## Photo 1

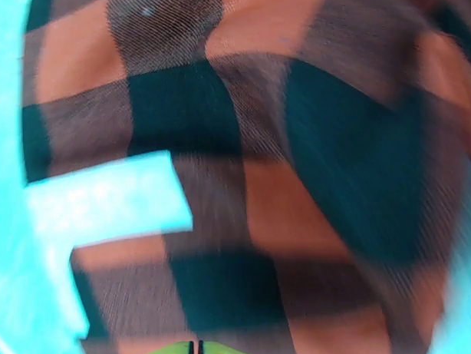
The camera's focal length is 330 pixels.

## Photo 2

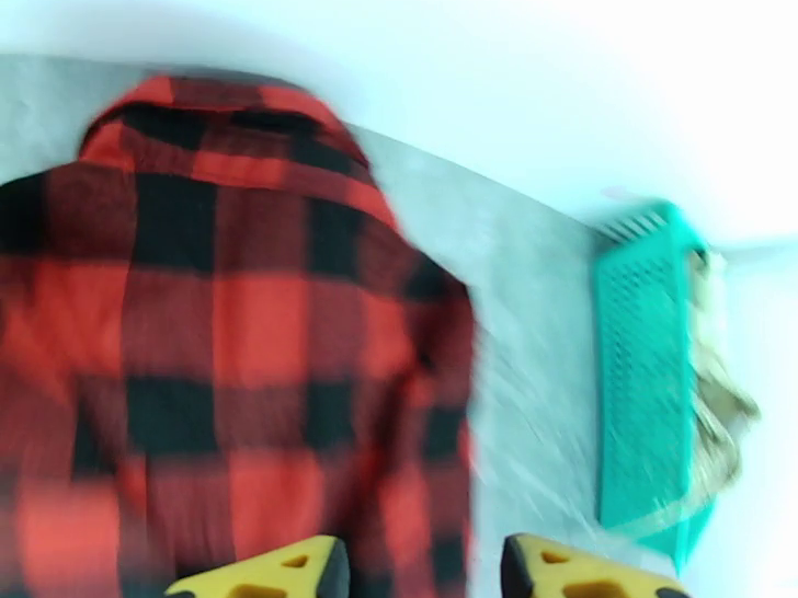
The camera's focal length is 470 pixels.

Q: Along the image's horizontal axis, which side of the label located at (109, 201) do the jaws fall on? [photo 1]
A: right
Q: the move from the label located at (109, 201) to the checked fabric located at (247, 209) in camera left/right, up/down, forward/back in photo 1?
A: right 5.0 cm; down 0.2 cm; back 1.3 cm
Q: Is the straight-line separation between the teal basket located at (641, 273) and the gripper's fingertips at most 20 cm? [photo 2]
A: no
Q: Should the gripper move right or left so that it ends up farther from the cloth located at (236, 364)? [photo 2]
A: right
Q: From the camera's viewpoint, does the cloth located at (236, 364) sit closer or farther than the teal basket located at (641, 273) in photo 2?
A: closer
